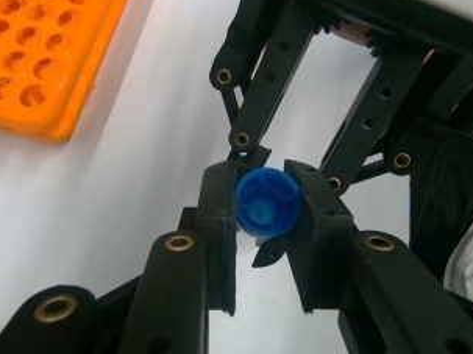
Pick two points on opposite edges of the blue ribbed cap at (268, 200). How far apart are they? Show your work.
Real size ≈ 1.9 cm
Endpoints: (268, 167), (268, 237)
Size in pixels = 237 - 167 = 70 px
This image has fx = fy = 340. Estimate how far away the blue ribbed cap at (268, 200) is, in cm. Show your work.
Depth = focal length · real size / size in pixels = 340 · 1.9 / 70 = 9.2 cm
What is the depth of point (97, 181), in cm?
25.8
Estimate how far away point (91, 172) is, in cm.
26.0
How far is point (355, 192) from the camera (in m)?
0.273
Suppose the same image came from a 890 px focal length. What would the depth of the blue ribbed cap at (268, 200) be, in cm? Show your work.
Depth = focal length · real size / size in pixels = 890 · 1.9 / 70 = 24.2 cm
